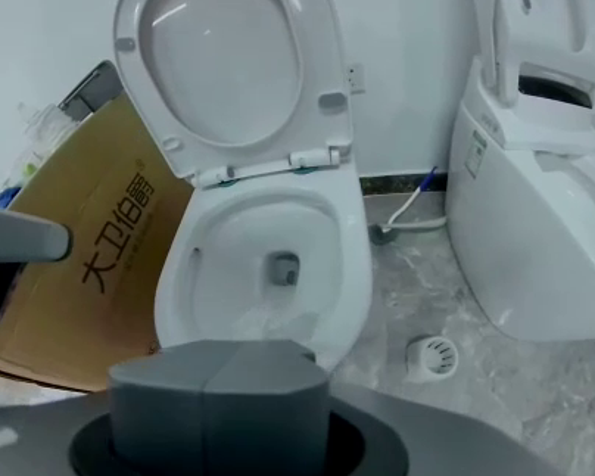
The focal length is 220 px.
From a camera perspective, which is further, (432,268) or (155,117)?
(432,268)

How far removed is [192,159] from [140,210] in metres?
0.240

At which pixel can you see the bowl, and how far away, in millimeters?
(354, 261), 303 millimeters

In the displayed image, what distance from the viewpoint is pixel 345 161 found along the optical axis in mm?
416

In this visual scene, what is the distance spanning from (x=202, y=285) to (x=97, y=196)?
0.325m

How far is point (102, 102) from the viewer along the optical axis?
1.357 feet

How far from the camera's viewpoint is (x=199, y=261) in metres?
0.415

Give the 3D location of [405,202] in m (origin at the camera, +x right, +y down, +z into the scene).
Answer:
(0.410, -0.136, 0.845)

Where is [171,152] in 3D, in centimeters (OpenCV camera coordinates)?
(-23.9, -17.8, 38.4)

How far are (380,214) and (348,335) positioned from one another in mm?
666

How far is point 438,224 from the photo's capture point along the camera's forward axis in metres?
0.702

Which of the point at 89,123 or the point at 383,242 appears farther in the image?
the point at 383,242

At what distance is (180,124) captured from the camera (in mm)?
342

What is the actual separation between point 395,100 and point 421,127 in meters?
0.125

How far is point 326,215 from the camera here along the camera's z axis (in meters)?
0.425

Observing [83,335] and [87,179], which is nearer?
[83,335]

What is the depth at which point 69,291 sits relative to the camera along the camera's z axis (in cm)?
28.2

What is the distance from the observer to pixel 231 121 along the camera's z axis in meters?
0.360
